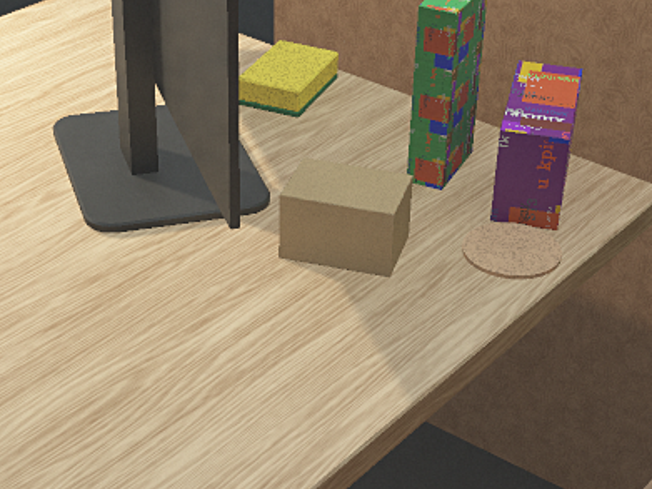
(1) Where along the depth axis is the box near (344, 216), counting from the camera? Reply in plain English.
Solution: That's 3.9 ft.
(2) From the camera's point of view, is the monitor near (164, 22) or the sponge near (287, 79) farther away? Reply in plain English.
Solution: The sponge, by depth.
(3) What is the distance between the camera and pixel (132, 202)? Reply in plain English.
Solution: Approximately 4.2 ft.
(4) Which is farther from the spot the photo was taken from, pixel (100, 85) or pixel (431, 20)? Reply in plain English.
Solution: Pixel (100, 85) sits farther back.
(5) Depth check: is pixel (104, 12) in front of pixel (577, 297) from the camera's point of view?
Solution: Yes
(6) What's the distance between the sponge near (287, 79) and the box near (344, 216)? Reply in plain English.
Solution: About 1.0 ft apart.
